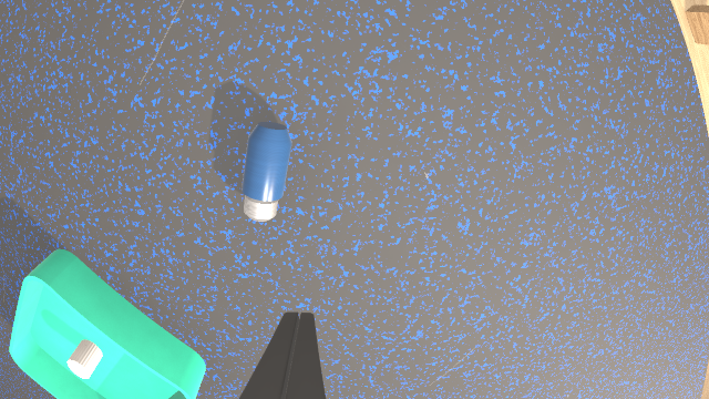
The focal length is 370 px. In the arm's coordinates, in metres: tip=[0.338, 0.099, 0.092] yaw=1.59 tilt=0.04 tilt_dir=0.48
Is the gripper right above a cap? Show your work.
Cap: pixel (84, 359)
Spot straight below the gripper: (324, 171)
Gap right in the image ≈ -0.204 m
Gap up in the image ≈ -0.150 m
Image right, in the arm's axes = (cos(yaw), sin(yaw)) = (cos(1.59), sin(1.59)) = (-0.019, 1.000)
Image up, in the arm's axes = (-sin(yaw), cos(yaw)) = (-1.000, -0.019)
Move = gap right × image right + gap up × image up = -0.204 × (-0.019, 1.000) + (-0.150) × (-1.000, -0.019) = (0.154, -0.201) m
New position = tip + move = (0.338, 0.099) + (0.154, -0.201) = (0.492, -0.102) m
Length of the move = √(0.154² + (-0.201)²) = 0.253 m
Lined up (within 0.02 m)? 0.253 ≥ 0.02, so no
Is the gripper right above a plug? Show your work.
Plug: pixel (265, 170)
Spot straight below the gripper: (324, 171)
Gap right in the image ≈ -0.026 m
Gap up in the image ≈ 0.007 m
Image right, in the arm's axes = (cos(yaw), sin(yaw)) = (cos(1.59), sin(1.59)) = (-0.019, 1.000)
Image up, in the arm's axes = (-sin(yaw), cos(yaw)) = (-1.000, -0.019)
Move = gap right × image right + gap up × image up = -0.026 × (-0.019, 1.000) + 0.007 × (-1.000, -0.019) = (-0.007, -0.026) m
New position = tip + move = (0.338, 0.099) + (-0.007, -0.026) = (0.331, 0.073) m
Length of the move = √((-0.007)² + (-0.026)²) = 0.027 m
Lined up (within 0.02 m)? 0.027 ≥ 0.02, so no
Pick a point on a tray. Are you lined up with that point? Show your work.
Tray: pixel (112, 317)
Spot straight below the gripper: (324, 171)
Gap right in the image ≈ -0.149 m
Gap up in the image ≈ -0.096 m
Image right, in the arm's axes = (cos(yaw), sin(yaw)) = (cos(1.59), sin(1.59)) = (-0.019, 1.000)
Image up, in the arm's axes = (-sin(yaw), cos(yaw)) = (-1.000, -0.019)
Move = gap right × image right + gap up × image up = -0.149 × (-0.019, 1.000) + (-0.096) × (-1.000, -0.019) = (0.099, -0.147) m
New position = tip + move = (0.338, 0.099) + (0.099, -0.147) = (0.437, -0.048) m
Length of the move = √(0.099² + (-0.147)²) = 0.177 m
Lined up (within 0.02 m)? 0.177 ≥ 0.02, so no
